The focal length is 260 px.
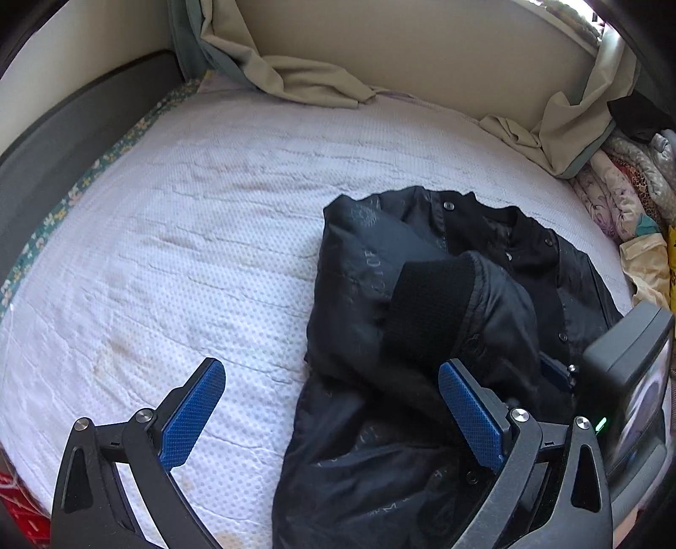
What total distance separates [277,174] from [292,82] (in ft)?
1.418

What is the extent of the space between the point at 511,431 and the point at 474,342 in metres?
0.096

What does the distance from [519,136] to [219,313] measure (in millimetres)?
921

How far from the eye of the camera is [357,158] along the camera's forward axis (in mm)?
420

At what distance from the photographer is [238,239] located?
1.034 ft

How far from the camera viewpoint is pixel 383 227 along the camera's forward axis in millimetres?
249

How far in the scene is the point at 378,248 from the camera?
0.235m

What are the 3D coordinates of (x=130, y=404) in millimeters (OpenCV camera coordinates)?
(-207, 122, 187)

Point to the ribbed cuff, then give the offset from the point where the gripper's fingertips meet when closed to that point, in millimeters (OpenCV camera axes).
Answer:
(427, 304), offset (66, -22, 39)

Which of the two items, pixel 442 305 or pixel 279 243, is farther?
pixel 279 243

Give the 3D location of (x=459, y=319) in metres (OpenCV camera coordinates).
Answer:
(0.084, 0.022, 0.154)

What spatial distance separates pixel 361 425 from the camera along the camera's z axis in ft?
0.591

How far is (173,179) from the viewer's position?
1.254 feet

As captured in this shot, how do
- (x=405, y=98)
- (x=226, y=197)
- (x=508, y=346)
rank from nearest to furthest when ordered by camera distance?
1. (x=508, y=346)
2. (x=226, y=197)
3. (x=405, y=98)

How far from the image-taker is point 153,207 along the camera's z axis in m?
0.342

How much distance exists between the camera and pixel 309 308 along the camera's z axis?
0.878ft

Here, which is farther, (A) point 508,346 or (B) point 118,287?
(B) point 118,287

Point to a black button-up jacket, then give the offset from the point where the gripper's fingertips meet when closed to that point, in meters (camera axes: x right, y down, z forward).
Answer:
[499, 254], offset (0.228, -0.078, 0.167)

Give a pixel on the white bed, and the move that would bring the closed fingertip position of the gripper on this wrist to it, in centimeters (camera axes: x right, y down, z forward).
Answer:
(203, 220), offset (-18.2, -12.9, 20.0)

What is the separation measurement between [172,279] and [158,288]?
0.068 ft
